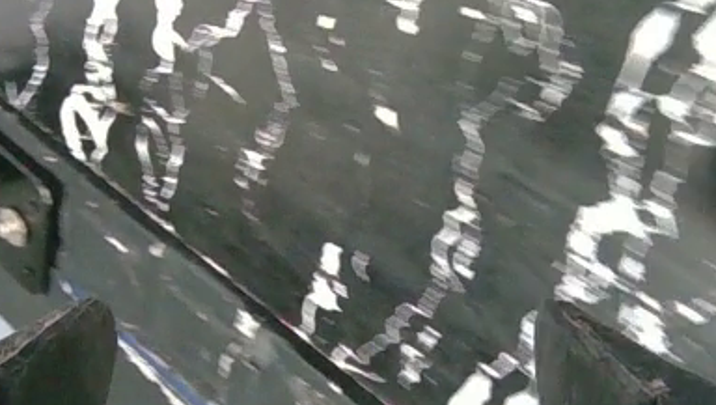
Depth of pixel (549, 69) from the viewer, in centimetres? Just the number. 21.1
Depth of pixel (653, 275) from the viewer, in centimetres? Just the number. 21.0
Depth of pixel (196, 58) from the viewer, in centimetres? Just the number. 28.9
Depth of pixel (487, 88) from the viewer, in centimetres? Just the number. 22.3
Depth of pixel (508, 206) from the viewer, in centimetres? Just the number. 23.0
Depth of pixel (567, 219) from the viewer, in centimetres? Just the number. 22.0
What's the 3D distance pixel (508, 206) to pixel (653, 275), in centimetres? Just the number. 4.4
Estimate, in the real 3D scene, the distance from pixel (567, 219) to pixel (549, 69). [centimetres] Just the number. 4.1
